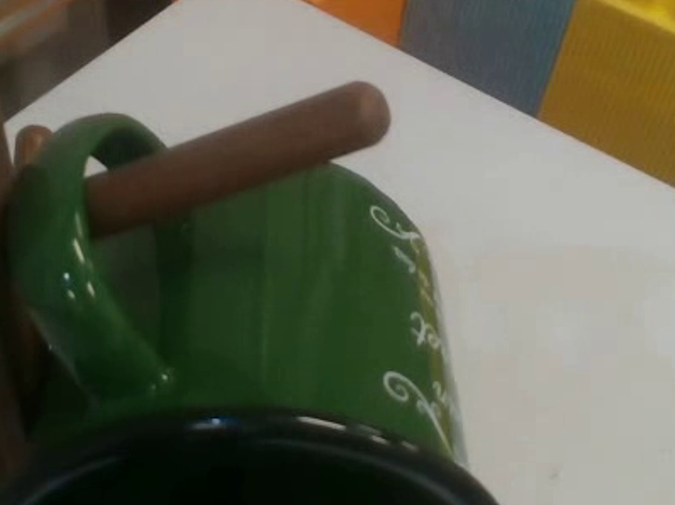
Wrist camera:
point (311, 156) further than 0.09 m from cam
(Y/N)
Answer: Y
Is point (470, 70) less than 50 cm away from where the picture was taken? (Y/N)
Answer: N
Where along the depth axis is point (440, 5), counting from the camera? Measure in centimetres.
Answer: approximately 112.7 cm
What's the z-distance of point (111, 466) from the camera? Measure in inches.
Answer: approximately 6.5 in
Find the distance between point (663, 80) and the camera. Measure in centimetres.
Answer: approximately 103.8 cm
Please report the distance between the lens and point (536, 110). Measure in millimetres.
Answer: approximately 1139 mm
